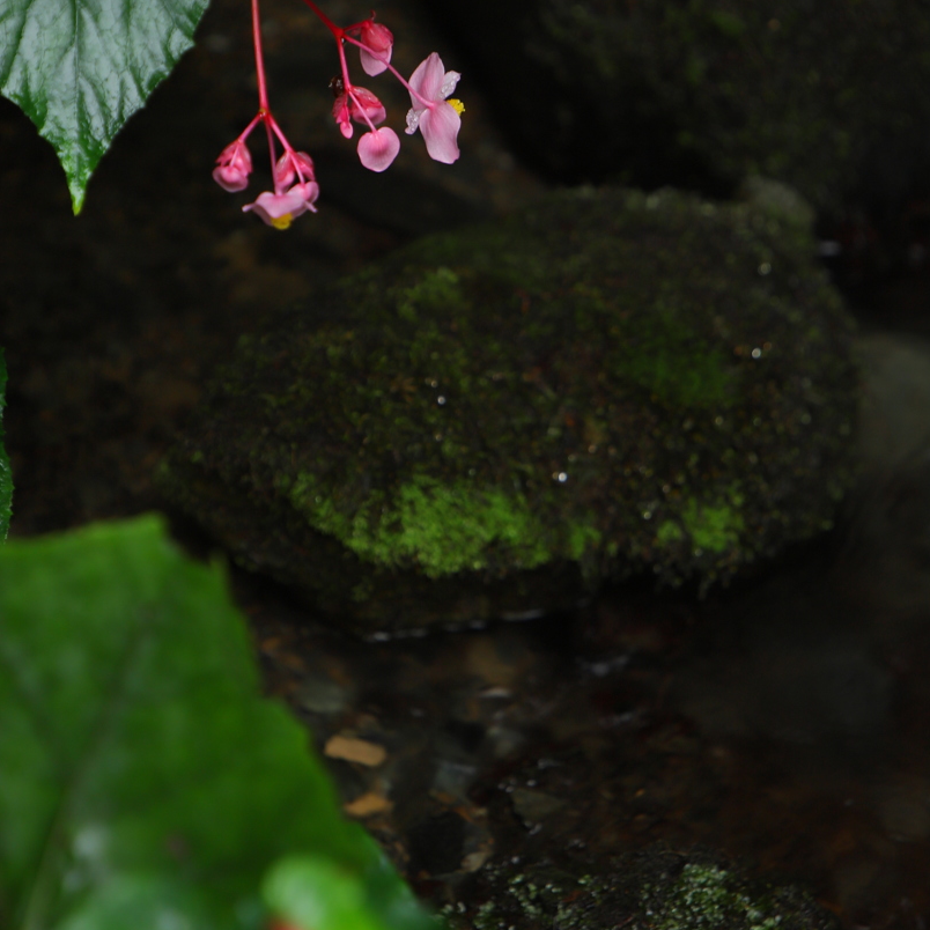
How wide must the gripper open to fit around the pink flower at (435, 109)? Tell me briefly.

0.015 m wide.

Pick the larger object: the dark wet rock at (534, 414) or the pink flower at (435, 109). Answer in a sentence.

I'd go with the dark wet rock.

